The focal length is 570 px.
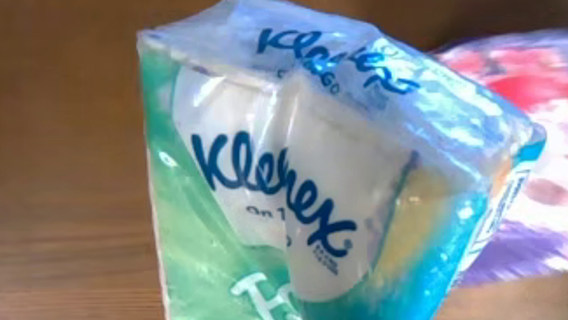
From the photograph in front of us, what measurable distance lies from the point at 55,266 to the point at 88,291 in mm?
22

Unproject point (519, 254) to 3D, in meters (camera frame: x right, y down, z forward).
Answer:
(0.126, 0.051, 0.289)

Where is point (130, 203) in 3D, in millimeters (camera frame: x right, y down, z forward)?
(-81, 24, 323)

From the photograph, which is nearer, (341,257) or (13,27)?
(341,257)

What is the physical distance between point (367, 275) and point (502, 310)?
1.019 ft

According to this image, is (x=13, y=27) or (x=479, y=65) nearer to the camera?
(x=479, y=65)

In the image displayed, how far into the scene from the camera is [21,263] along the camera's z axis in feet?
1.071

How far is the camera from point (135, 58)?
309 mm

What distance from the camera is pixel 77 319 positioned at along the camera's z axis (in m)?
0.333

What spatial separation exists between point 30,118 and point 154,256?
0.315 ft

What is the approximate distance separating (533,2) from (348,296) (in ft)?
0.963

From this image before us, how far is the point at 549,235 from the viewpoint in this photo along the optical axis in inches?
11.04

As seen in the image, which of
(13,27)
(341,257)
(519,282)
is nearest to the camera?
(341,257)

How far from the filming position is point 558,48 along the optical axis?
0.259 m

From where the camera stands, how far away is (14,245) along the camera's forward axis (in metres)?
0.325

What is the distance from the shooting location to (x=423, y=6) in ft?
1.010

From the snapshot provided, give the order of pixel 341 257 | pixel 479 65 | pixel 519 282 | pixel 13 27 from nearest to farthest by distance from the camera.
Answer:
pixel 341 257 → pixel 479 65 → pixel 13 27 → pixel 519 282

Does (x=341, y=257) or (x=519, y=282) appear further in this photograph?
(x=519, y=282)

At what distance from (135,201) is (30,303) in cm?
8.0

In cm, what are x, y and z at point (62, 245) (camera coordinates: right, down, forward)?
(-11.7, 4.6, 32.6)

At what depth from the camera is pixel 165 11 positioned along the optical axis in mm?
305

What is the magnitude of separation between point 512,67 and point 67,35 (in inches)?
8.79

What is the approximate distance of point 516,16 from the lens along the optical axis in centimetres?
31.0
